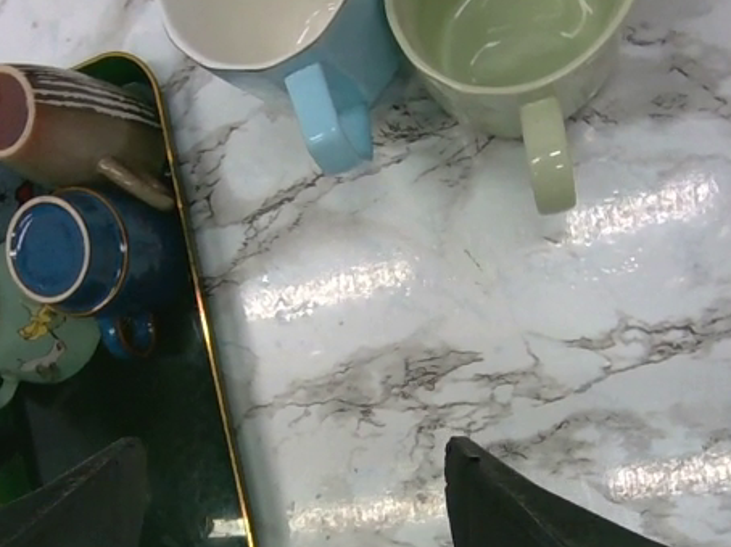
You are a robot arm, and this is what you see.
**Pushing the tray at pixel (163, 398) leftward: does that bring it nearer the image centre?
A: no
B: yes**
A

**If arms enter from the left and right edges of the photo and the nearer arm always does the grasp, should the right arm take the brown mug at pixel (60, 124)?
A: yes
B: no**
B

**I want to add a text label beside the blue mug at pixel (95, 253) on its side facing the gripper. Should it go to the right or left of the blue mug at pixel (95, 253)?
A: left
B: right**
B

